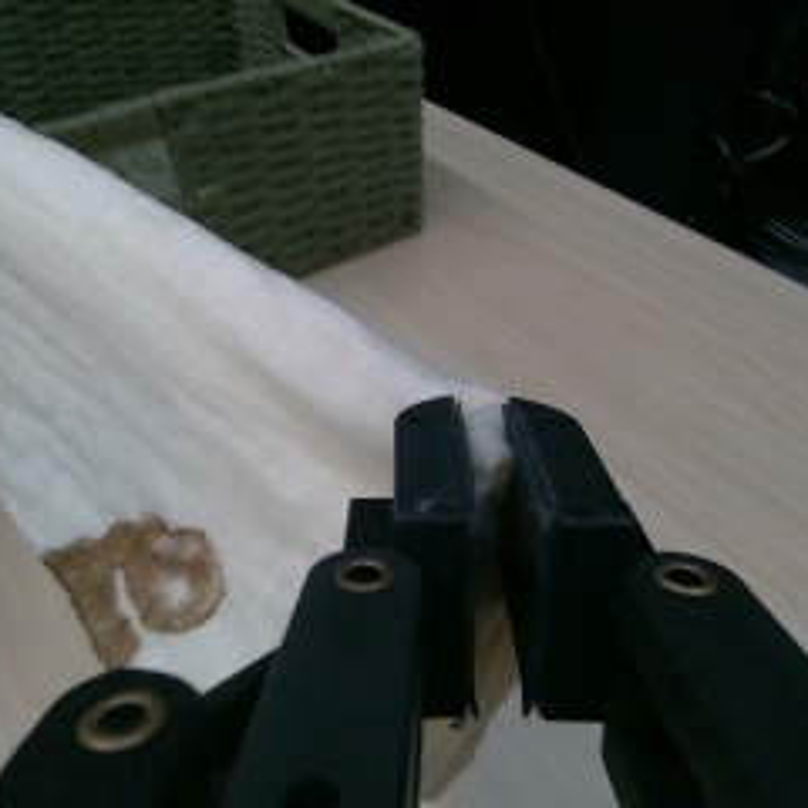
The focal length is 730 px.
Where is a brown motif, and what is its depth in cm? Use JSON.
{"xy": [139, 584], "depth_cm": 14.1}
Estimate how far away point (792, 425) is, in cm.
35.2
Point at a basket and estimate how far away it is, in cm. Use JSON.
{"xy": [250, 136], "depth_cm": 37.1}
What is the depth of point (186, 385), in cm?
12.3
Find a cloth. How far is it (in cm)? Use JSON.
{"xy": [62, 355], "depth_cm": 13.8}
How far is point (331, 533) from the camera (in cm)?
11.4
